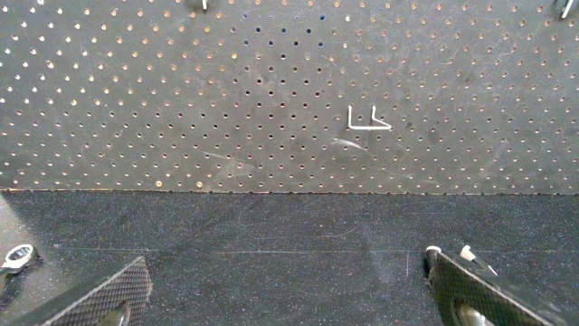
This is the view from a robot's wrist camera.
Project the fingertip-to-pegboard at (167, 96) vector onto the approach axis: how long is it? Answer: 10 inches
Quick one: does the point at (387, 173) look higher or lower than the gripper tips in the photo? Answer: higher
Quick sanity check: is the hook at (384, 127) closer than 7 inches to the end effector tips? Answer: no
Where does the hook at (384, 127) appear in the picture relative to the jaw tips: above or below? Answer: above
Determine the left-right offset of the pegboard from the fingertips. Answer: left by 5 inches
